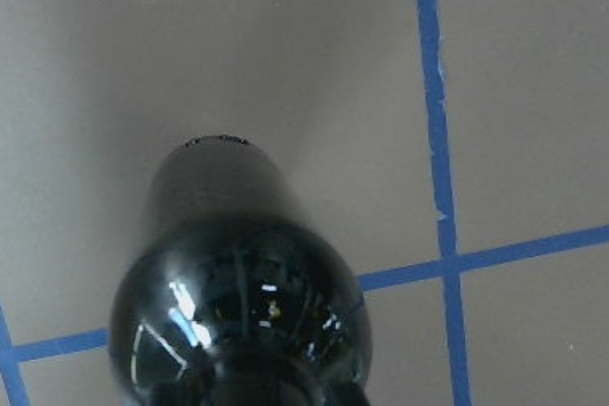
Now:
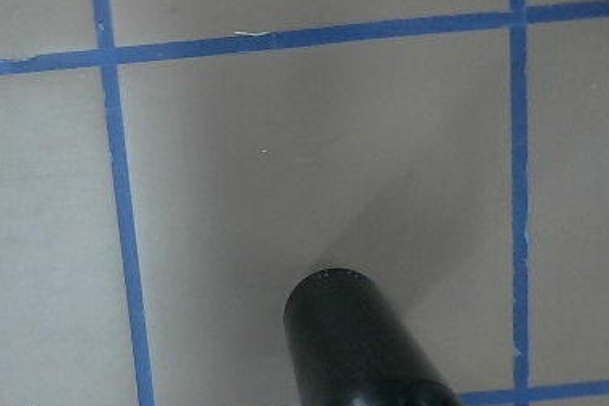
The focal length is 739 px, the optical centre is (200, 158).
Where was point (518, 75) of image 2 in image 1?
out of view
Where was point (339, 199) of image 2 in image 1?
[201, 48]
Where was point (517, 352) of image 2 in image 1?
[440, 215]
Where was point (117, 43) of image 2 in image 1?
out of view
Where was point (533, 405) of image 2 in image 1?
[463, 276]
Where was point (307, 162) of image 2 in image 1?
[153, 3]
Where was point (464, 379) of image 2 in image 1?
[379, 253]
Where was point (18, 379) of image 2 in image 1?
out of view
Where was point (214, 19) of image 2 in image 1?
out of view
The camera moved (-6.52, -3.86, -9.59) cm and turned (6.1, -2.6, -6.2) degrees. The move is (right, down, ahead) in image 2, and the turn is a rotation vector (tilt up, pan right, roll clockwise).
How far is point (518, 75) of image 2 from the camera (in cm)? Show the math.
In image 1: out of view, so can't triangulate
Estimated depth ~ 43.8 cm
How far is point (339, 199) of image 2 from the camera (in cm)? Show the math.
In image 1: (201, 48)
Lens distortion: small
With the camera's turn undone = (201, 48) rotated by (-6.1, 2.6, 6.2) degrees = (242, 130)
Disparity in x = 242 - 339 = -97 px
Pixels from centre = 242 - 200 = 42 px
Depth = (focal length * move right - pixels from centre * move ahead) / disparity = (739 * (-6.52) - 42 * (-9.59)) / (-97) = (-4818.28 - (-402.78)) / (-97) = -4415.5 / (-97) = 45.5 cm
